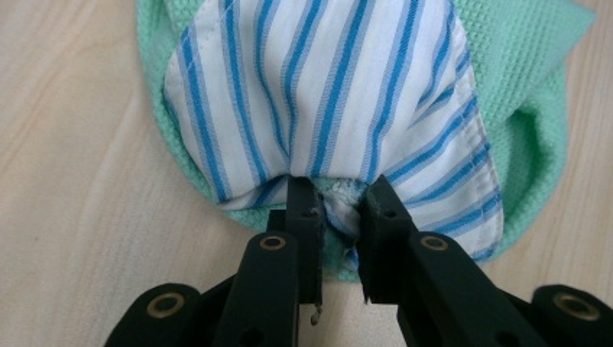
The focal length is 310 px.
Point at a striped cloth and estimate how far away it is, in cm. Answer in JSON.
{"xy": [320, 87], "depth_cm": 7.8}
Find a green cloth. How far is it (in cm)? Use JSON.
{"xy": [524, 32], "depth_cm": 9.1}
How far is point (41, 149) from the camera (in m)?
0.110
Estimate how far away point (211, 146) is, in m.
0.090
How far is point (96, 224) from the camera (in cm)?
10.9
